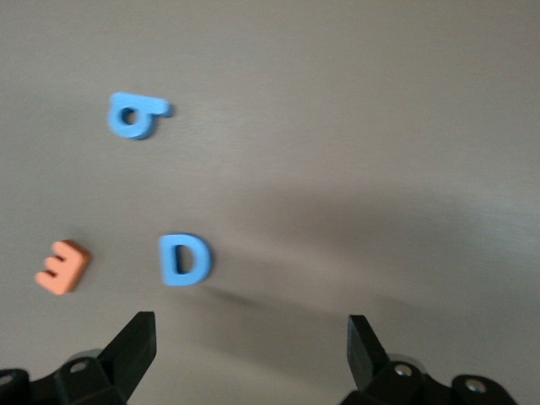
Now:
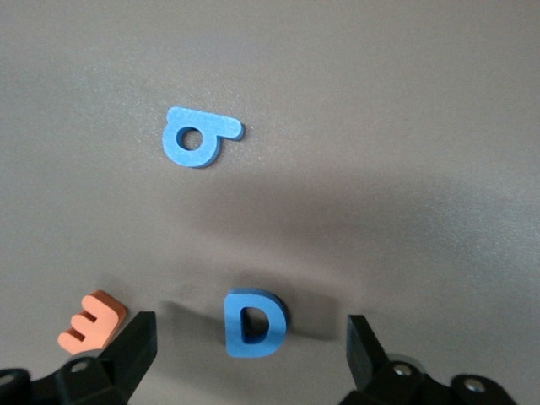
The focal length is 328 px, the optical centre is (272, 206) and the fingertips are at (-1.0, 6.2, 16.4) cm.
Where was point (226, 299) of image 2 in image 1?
[160, 238]
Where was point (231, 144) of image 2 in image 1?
[163, 120]
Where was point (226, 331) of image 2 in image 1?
[161, 263]
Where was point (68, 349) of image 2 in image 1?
[45, 285]
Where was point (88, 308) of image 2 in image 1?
[58, 252]
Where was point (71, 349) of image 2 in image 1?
[47, 285]
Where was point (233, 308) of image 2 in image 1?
[166, 245]
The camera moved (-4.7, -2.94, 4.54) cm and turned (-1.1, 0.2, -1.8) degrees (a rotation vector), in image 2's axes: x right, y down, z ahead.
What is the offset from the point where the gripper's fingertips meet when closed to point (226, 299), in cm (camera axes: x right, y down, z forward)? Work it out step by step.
Match in image 1: (160, 238)
Lens distortion: small
Corrected for the turn = (160, 238) rotated by (1.1, -0.2, 1.8) degrees = (158, 228)
Shift in y = 228 - 299 = -71 px
Pixels from centre = 228 - 206 = 22 px
Depth = (focal length · move down - pixels from centre · move ahead) / shift = (328 · (-2.94) - 22 · 4.54) / (-71) = (-964.32 - 99.88) / (-71) = -1064.2 / (-71) = 15.0 cm
Right of the camera = (x - centre x) · depth / focal length = (226 - 272) · 15.0 / 328 = -2.1 cm
Down from the camera = (y - centre y) · depth / focal length = (299 - 206) · 15.0 / 328 = 4.3 cm
From the fingertips = (right, down, depth) - fingertips = (-2.1, 4.3, 15.0) - (-1.0, 6.2, 16.4) = (-1.1, -1.9, -1.4) cm
Between the fingers? no
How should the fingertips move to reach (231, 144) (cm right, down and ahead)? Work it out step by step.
Match in image 1: (163, 120)
Lens distortion: small
Corrected for the turn = (163, 120) rotated by (1.1, -0.2, 1.8) degrees = (164, 110)
Shift in x = 164 - 231 = -67 px
Pixels from centre = 164 - 272 = -108 px
Depth = (focal length · move right - pixels from centre · move ahead) / shift = (328 · (-4.7) - (-108) · 4.54) / (-67) = (-1541.6 - (-490.32)) / (-67) = -1051.28 / (-67) = 15.7 cm
Right of the camera = (x - centre x) · depth / focal length = (231 - 272) · 15.7 / 328 = -2.0 cm
Down from the camera = (y - centre y) · depth / focal length = (144 - 206) · 15.7 / 328 = -3.0 cm
From the fingertips = (right, down, depth) - fingertips = (-2.0, -3.0, 15.7) - (-1.0, 6.2, 16.4) = (-1.0, -9.2, -0.7) cm
Between the fingers? no
